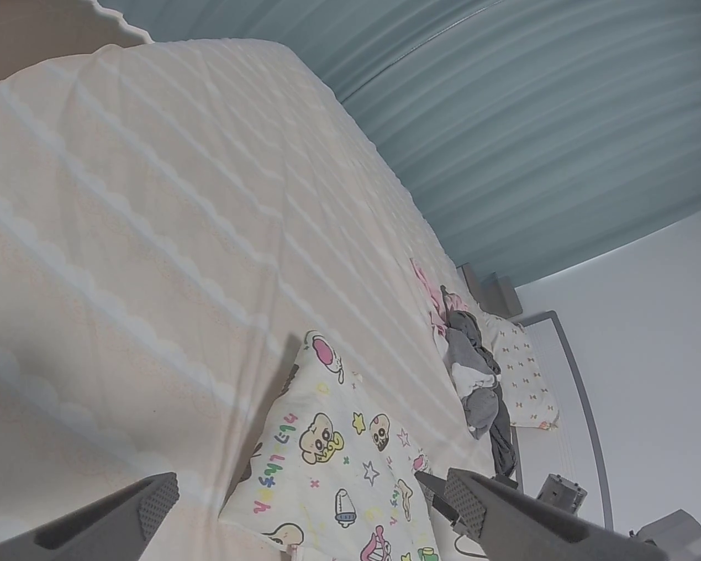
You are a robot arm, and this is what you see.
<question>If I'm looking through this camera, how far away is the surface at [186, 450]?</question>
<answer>15.5cm</answer>
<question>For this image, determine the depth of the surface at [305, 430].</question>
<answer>20.0cm</answer>
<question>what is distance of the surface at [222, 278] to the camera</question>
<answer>25.6cm</answer>
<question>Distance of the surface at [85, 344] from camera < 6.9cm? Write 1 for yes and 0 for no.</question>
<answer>0</answer>
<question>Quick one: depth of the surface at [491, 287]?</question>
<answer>203.6cm</answer>
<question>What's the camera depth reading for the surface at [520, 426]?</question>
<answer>134.5cm</answer>
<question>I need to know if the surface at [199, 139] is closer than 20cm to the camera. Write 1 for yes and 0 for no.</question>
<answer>0</answer>
